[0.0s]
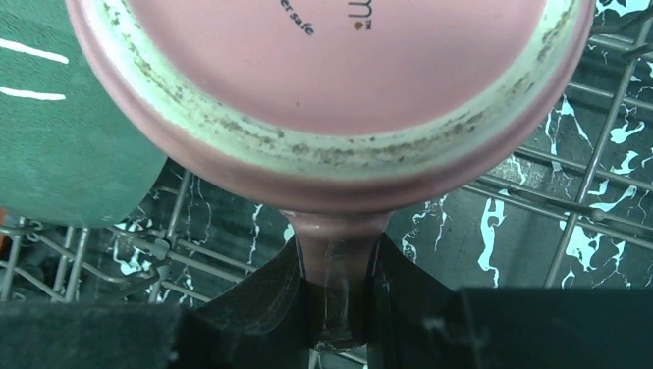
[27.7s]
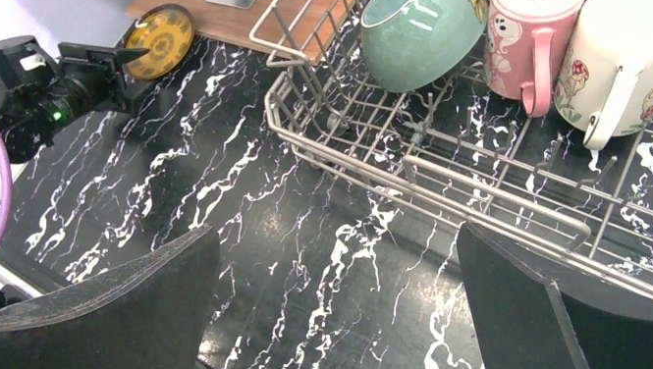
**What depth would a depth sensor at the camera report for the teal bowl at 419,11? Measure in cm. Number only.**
43.0

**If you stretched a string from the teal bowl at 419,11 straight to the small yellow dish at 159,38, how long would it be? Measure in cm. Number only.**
51.5

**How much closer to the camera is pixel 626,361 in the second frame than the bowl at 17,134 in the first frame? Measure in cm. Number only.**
9.7

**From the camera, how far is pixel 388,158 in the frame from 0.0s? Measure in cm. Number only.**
7.0

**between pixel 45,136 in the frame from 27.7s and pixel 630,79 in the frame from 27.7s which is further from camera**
pixel 45,136 in the frame from 27.7s

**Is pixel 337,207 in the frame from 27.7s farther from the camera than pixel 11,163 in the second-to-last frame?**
Yes

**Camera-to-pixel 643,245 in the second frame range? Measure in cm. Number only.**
42.0

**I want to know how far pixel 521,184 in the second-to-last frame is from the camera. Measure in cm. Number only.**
25.7

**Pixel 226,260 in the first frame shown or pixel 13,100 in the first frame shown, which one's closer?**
pixel 13,100 in the first frame shown

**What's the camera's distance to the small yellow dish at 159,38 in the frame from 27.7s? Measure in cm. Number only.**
75.6

